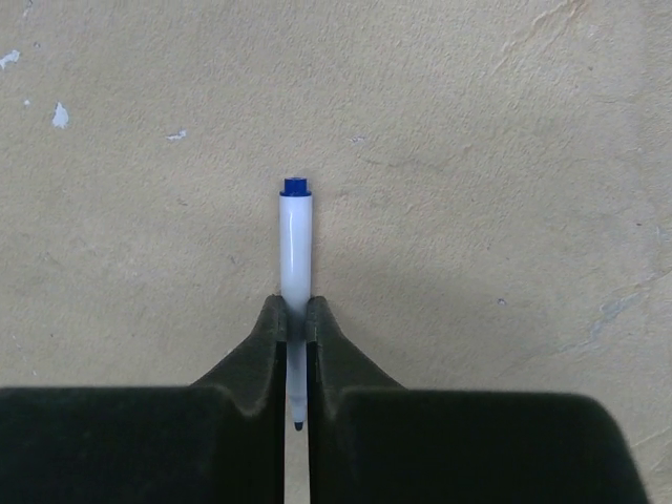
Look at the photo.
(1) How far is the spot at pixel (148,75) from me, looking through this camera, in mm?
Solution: Approx. 132 millimeters.
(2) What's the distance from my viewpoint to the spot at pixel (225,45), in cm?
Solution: Approx. 13.1 centimeters.
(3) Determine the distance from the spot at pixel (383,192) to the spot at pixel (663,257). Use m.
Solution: Approx. 0.093 meters.
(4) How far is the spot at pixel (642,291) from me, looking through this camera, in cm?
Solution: Approx. 15.5 centimeters.
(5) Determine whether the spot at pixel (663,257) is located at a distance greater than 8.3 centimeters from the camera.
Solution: Yes.
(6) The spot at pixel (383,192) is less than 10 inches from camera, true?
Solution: Yes.
